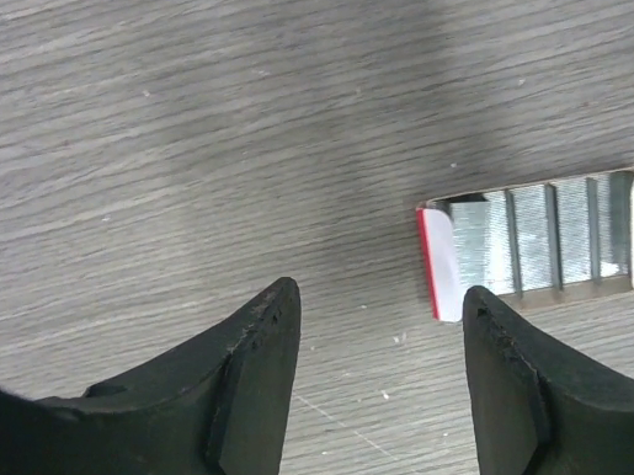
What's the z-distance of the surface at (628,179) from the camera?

6.1 inches

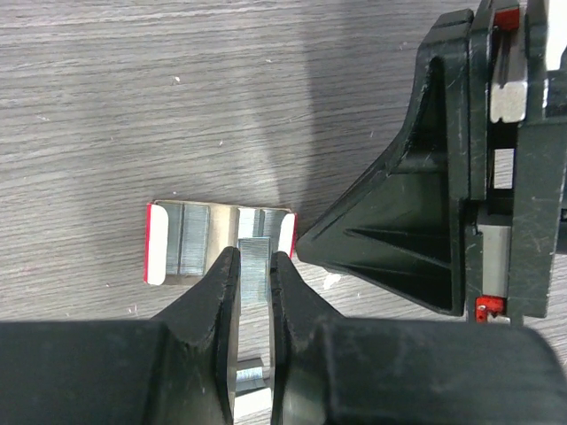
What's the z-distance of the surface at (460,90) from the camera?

4.1 inches

